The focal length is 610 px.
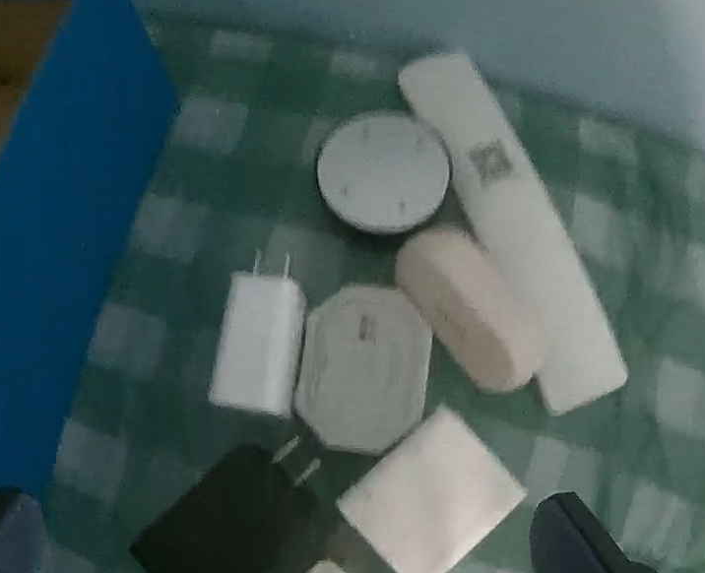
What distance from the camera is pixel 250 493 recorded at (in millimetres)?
216

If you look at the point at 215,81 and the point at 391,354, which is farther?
the point at 215,81

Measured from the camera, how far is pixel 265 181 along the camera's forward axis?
0.294 metres

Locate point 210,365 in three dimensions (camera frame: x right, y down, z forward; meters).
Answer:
(-0.064, 0.036, 0.270)

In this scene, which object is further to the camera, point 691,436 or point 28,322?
point 691,436

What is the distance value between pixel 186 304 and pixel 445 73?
17.1cm

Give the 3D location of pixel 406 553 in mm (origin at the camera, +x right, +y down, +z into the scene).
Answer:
(22, 101, 217)

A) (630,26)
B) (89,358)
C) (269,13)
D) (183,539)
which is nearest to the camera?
(183,539)

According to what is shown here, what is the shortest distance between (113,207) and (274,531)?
0.164 meters

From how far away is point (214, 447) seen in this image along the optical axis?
0.260 m

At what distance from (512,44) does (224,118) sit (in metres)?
0.151

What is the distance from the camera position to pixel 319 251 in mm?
283

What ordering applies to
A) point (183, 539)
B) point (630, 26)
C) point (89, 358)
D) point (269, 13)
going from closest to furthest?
point (183, 539) < point (630, 26) < point (89, 358) < point (269, 13)

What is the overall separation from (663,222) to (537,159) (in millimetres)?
71

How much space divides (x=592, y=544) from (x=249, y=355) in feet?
0.509

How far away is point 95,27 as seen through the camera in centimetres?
21.9

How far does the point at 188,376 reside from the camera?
0.269 metres

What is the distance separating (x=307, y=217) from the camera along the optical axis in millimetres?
288

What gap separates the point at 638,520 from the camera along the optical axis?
239mm

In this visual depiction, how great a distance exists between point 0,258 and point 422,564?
0.195 m

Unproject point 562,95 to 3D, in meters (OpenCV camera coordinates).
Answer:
(0.112, -0.100, 0.298)

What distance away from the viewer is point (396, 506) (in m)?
0.222

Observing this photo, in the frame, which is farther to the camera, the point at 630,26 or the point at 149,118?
the point at 149,118
